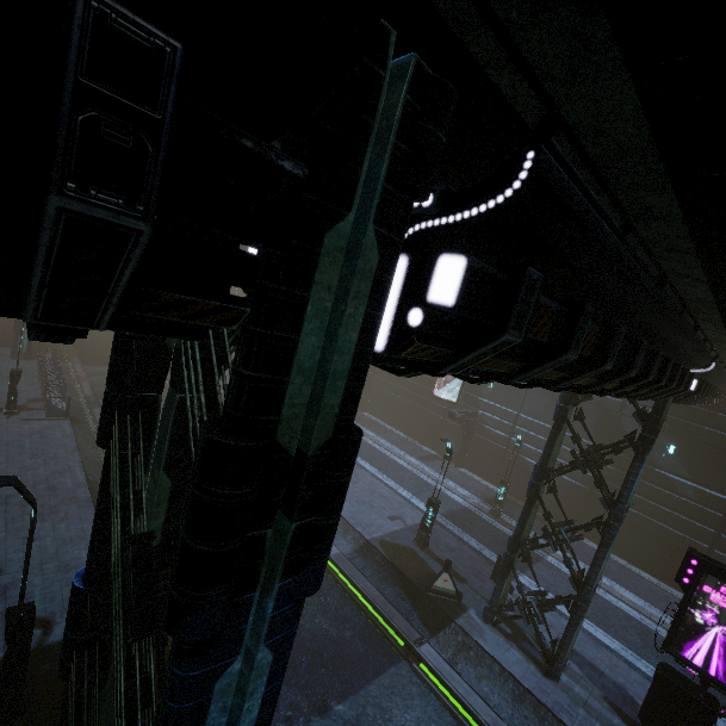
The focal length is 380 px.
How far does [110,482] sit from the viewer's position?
393cm

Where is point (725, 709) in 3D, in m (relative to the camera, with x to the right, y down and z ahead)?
(10.42, 9.97, 10.79)

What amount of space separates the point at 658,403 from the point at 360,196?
13054mm

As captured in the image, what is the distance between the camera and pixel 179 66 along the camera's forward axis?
1.10 meters

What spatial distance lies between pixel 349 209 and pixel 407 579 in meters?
17.4

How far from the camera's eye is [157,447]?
15.4 ft

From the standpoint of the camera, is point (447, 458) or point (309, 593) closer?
point (309, 593)

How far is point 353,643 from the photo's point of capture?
44.9 feet

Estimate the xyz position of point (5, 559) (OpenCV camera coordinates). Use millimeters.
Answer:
(-11265, 6205, 12138)

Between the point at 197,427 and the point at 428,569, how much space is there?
17626 mm

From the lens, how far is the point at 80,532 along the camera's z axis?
14.0 m

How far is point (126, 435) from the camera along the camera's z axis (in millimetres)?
4023

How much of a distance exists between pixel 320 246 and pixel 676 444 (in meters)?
27.1

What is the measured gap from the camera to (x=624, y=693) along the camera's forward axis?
13.2m

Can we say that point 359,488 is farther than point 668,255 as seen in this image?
Yes

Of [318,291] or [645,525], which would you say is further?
[645,525]

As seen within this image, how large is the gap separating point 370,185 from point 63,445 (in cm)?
2322

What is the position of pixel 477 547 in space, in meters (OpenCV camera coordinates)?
(6.03, 9.70, 19.90)

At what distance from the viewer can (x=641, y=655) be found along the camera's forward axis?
15285 millimetres

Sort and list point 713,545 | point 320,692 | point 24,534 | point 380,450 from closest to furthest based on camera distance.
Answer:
1. point 320,692
2. point 24,534
3. point 713,545
4. point 380,450

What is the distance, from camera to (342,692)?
11.9 meters

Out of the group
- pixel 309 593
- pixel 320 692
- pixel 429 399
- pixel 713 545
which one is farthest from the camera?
pixel 429 399

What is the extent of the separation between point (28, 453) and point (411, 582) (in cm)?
1837
